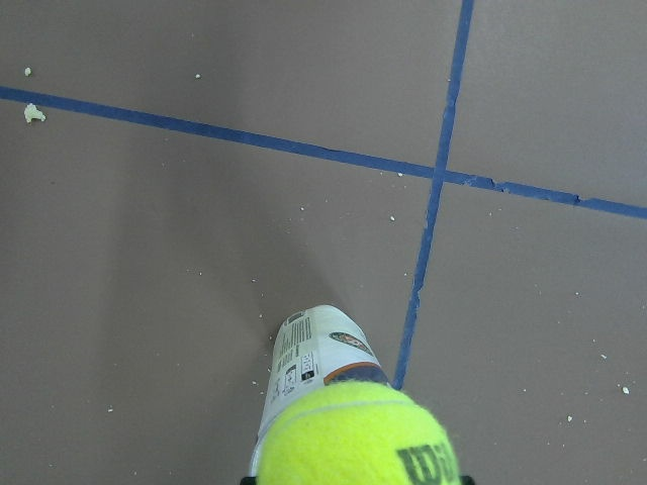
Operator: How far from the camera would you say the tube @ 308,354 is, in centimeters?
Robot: about 25.5 centimeters
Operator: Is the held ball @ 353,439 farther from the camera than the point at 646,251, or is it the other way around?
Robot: the point at 646,251
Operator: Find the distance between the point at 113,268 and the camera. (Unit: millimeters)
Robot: about 395 millimeters
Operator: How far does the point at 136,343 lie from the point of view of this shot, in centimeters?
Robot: about 40.0 centimeters
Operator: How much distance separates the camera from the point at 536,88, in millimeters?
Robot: about 401 millimeters
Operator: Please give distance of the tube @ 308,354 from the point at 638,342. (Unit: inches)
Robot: about 13.3 inches
